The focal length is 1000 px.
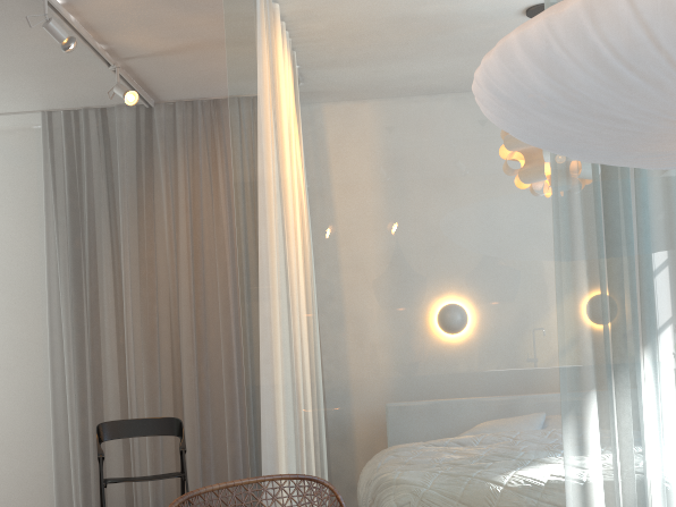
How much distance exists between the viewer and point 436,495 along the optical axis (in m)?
3.33

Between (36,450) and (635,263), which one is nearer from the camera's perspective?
(635,263)

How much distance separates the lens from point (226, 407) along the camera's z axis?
6334mm

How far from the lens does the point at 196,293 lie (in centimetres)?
644

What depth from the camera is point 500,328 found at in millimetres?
3380

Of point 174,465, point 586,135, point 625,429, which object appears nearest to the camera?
point 586,135

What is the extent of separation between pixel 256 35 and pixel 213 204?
303cm

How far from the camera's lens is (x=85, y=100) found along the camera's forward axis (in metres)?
6.48

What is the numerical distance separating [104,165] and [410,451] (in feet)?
12.8

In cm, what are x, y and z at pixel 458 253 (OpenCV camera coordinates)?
(41, 0, 342)

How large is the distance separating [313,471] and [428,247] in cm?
86

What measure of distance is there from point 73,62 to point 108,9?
0.86 metres

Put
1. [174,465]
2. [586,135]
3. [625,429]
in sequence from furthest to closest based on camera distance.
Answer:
[174,465] > [625,429] > [586,135]

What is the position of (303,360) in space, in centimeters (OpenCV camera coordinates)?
(-12, 36, 341)

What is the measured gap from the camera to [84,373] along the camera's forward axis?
6421mm

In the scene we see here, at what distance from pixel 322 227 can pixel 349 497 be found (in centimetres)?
93

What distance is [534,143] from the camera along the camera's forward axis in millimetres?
2465

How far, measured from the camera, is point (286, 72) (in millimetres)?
3529

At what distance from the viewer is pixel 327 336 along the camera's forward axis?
135 inches

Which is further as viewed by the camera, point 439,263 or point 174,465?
point 174,465

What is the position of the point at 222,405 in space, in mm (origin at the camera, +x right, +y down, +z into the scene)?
(-738, 974, 6388)

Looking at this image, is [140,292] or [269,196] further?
[140,292]

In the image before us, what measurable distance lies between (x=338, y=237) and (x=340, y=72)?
0.57 metres
